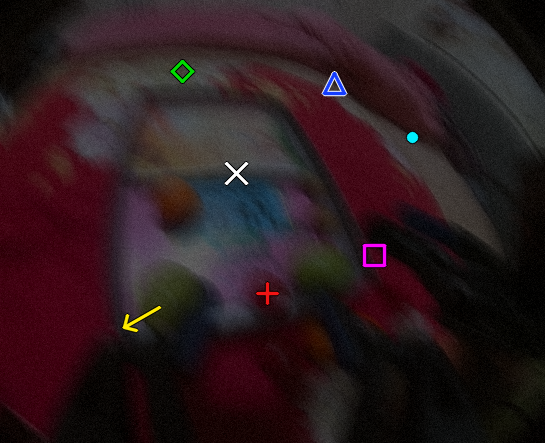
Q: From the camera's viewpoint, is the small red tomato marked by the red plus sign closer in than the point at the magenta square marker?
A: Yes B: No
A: A
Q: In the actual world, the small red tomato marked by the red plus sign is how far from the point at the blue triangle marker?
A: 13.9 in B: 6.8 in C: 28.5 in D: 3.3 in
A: C
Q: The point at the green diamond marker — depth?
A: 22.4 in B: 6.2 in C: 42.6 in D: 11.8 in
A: D
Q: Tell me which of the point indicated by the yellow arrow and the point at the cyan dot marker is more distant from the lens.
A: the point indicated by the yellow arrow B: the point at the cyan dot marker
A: B
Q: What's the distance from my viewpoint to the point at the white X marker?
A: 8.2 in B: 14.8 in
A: A
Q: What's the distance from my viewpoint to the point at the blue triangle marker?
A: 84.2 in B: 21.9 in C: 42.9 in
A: B
